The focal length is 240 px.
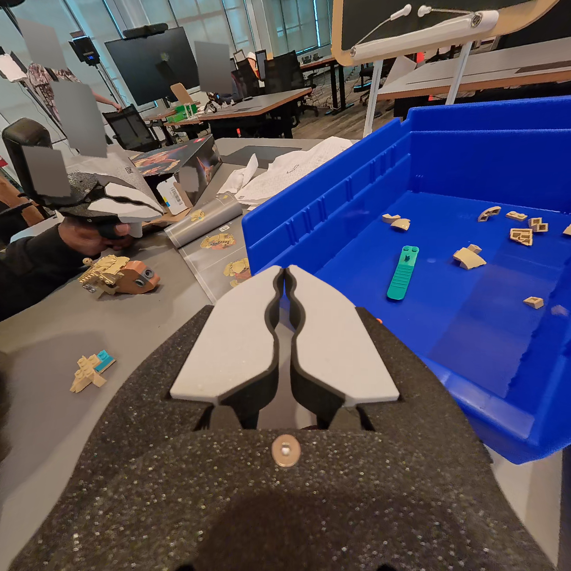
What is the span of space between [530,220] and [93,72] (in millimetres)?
6781

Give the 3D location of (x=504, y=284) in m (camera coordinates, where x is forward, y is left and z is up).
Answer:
(0.210, -0.192, 0.001)

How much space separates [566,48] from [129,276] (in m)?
2.12

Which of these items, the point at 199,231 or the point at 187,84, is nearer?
the point at 199,231

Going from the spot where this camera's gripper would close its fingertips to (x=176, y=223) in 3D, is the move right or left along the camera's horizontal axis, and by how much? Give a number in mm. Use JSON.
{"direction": "left", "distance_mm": 178}

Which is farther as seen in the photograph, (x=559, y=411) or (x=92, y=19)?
(x=92, y=19)

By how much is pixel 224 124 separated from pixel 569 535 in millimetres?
3386

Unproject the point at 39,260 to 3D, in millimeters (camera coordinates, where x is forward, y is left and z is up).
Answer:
(372, 383, 40)

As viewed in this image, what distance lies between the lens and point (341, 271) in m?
0.27

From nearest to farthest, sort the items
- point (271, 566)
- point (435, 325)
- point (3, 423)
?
point (271, 566) < point (435, 325) < point (3, 423)

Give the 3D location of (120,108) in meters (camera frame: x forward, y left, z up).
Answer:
(3.492, 2.408, 2.582)

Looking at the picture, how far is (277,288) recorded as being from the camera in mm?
112

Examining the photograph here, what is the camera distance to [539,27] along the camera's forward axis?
1492mm

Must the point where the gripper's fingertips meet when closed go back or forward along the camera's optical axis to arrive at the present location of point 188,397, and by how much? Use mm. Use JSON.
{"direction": "back", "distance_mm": 81}

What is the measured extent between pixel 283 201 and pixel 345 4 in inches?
18.36

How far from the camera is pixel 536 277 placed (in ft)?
0.68

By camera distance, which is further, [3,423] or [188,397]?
[3,423]

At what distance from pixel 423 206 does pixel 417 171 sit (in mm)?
54

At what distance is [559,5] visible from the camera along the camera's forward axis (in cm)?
140.6

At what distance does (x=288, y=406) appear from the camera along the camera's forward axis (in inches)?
7.24

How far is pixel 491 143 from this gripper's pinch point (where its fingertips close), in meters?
0.30

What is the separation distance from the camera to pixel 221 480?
0.148 feet

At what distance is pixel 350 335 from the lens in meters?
0.08

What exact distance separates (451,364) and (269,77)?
12.589 feet

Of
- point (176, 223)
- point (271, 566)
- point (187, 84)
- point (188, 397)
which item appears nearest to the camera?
point (271, 566)

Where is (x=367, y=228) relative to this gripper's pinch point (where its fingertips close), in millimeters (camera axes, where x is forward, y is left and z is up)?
(172, -108, 66)

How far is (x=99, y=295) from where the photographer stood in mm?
359
